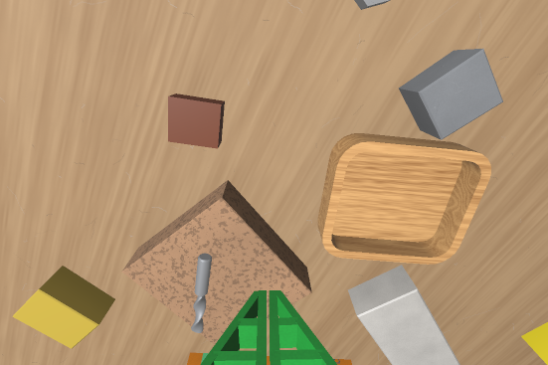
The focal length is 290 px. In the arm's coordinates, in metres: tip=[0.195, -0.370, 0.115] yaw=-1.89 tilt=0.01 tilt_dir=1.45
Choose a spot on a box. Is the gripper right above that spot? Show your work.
Box: at (233, 264)
Where the gripper would land: (267, 175)
Error right in the picture ≈ -0.027 m
Error up in the picture ≈ -0.059 m
Picture right, in the arm's axes = (cos(yaw), sin(yaw)) = (cos(-1.89), sin(-1.89)) = (-0.314, -0.949)
Picture up, in the arm's axes = (-sin(yaw), cos(yaw)) = (0.949, -0.314)
Move = error right * picture right + error up * picture up = -0.027 * (-0.314, -0.949) + (-0.059) * (0.949, -0.314) = (-0.048, 0.044) m
Goal = tip + move = (0.195, -0.370) + (-0.048, 0.044) = (0.147, -0.326) m
Distance to move = sqrt((-0.048)^2 + 0.044^2) = 0.065 m
Lined up (within 0.02 m)? 0.065 >= 0.02, so no
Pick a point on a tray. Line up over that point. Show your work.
Tray: at (400, 198)
Where the gripper would land: (267, 175)
Error right in the picture ≈ 0.107 m
Error up in the picture ≈ -0.019 m
Picture right, in the arm's axes = (cos(yaw), sin(yaw)) = (cos(-1.89), sin(-1.89)) = (-0.314, -0.949)
Picture up, in the arm's axes = (-sin(yaw), cos(yaw)) = (0.949, -0.314)
Move = error right * picture right + error up * picture up = 0.107 * (-0.314, -0.949) + (-0.019) * (0.949, -0.314) = (-0.052, -0.096) m
Goal = tip + move = (0.195, -0.370) + (-0.052, -0.096) = (0.143, -0.466) m
Distance to move = sqrt((-0.052)^2 + (-0.096)^2) = 0.109 m
Lined up before the move (within 0.02 m)? 0.109 >= 0.02, so no
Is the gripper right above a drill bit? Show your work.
Drill bit: at (201, 289)
Where the gripper would land: (267, 175)
Error right in the picture ≈ -0.051 m
Error up in the picture ≈ -0.076 m
Picture right, in the arm's axes = (cos(yaw), sin(yaw)) = (cos(-1.89), sin(-1.89)) = (-0.314, -0.949)
Picture up, in the arm's axes = (-sin(yaw), cos(yaw)) = (0.949, -0.314)
Move = error right * picture right + error up * picture up = -0.051 * (-0.314, -0.949) + (-0.076) * (0.949, -0.314) = (-0.056, 0.072) m
Goal = tip + move = (0.195, -0.370) + (-0.056, 0.072) = (0.139, -0.298) m
Distance to move = sqrt((-0.056)^2 + 0.072^2) = 0.091 m
Lined up (within 0.02 m)? 0.091 >= 0.02, so no
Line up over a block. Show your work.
Block: at (195, 120)
Where the gripper would land: (267, 175)
Error right in the picture ≈ -0.048 m
Error up in the picture ≈ 0.046 m
Picture right, in the arm's axes = (cos(yaw), sin(yaw)) = (cos(-1.89), sin(-1.89)) = (-0.314, -0.949)
Picture up, in the arm's axes = (-sin(yaw), cos(yaw)) = (0.949, -0.314)
Move = error right * picture right + error up * picture up = -0.048 * (-0.314, -0.949) + 0.046 * (0.949, -0.314) = (0.059, 0.031) m
Goal = tip + move = (0.195, -0.370) + (0.059, 0.031) = (0.254, -0.339) m
Distance to move = sqrt(0.059^2 + 0.031^2) = 0.067 m
Lined up before the move (within 0.02 m)? 0.067 >= 0.02, so no
